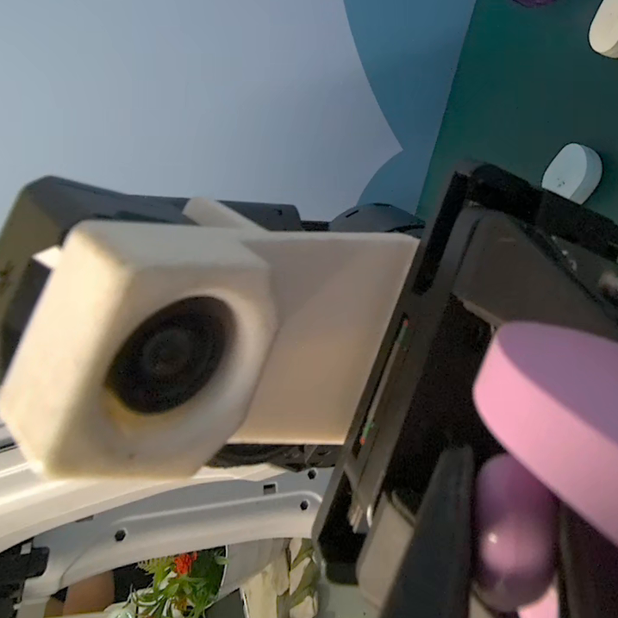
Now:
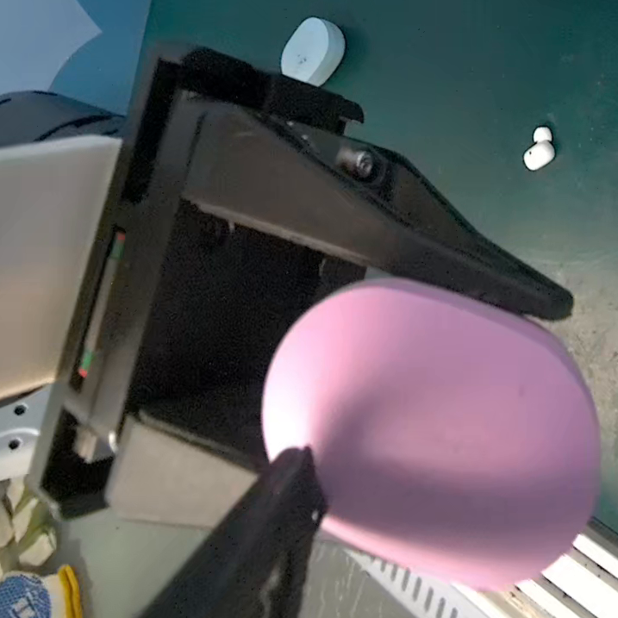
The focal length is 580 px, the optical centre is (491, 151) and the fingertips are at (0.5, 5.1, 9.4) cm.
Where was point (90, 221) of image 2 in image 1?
[388, 308]
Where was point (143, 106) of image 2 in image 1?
[437, 211]
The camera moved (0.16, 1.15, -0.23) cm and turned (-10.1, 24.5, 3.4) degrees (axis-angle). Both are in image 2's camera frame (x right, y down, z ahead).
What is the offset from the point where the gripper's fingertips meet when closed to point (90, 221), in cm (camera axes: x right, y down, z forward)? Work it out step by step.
Match in image 1: (388, 308)
Lens distortion: small, but non-square pixels can throw off triangulation
Estimated depth ~ 13.2 cm
Right of the camera = (x - centre x) * depth / focal length = (90 - 491) * 13.2 / 580 = -9.1 cm
Down from the camera = (y - centre y) * depth / focal length = (221 - 151) * 13.2 / 580 = 1.6 cm
From the fingertips = (right, down, depth) - fingertips = (-9.1, 1.6, 13.2) - (0.5, 5.1, 9.4) = (-9.6, -3.5, 3.8) cm
Between the fingers? no
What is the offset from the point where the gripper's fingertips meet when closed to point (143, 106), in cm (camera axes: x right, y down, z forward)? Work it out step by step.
Match in image 1: (437, 211)
Lens distortion: small, but non-square pixels can throw off triangulation
Estimated depth ~ 13.7 cm
Right of the camera = (x - centre x) * depth / focal length = (143 - 491) * 13.7 / 580 = -8.2 cm
Down from the camera = (y - centre y) * depth / focal length = (106 - 151) * 13.7 / 580 = -1.1 cm
From the fingertips = (right, down, depth) - fingertips = (-8.2, -1.1, 13.7) - (0.5, 5.1, 9.4) = (-8.7, -6.2, 4.3) cm
Between the fingers? no
